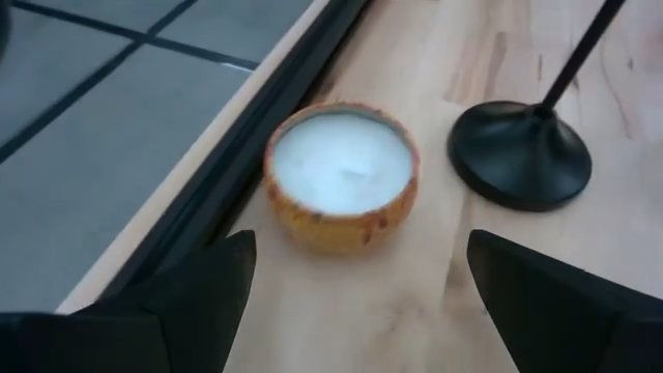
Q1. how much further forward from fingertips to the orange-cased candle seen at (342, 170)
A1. 3.6 centimetres more.

